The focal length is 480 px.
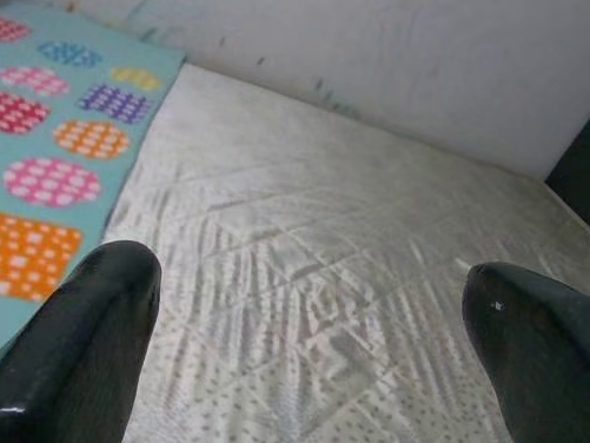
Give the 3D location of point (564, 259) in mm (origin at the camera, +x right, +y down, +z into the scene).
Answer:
(650, 94, 1169)

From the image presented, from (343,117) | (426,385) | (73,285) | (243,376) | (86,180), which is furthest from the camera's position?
(343,117)

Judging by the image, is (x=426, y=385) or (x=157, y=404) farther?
(x=426, y=385)

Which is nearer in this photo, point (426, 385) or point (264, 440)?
point (264, 440)

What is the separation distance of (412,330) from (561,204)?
103.2cm

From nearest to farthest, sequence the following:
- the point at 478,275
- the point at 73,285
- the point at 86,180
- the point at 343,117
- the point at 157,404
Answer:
the point at 73,285 < the point at 478,275 < the point at 157,404 < the point at 86,180 < the point at 343,117

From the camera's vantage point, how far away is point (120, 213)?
0.699m

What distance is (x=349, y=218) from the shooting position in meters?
0.938

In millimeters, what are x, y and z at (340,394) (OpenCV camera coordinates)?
(55, 207, 568)

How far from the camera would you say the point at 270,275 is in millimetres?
707

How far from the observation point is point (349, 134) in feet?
4.386

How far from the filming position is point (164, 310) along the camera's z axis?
1.896ft

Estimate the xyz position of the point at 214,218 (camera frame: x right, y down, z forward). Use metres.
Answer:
(-0.129, -0.004, 0.776)

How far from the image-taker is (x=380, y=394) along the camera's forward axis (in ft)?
1.937

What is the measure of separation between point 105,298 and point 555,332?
2.72 inches

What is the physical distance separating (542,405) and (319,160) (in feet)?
3.459

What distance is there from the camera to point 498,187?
1417mm

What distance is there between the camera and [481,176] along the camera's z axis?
1.452 meters

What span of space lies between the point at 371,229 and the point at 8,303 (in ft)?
2.064

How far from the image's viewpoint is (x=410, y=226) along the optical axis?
1005 millimetres

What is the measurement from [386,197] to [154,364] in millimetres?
704

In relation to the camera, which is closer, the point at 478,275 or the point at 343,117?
the point at 478,275

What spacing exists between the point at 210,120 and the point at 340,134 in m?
0.391
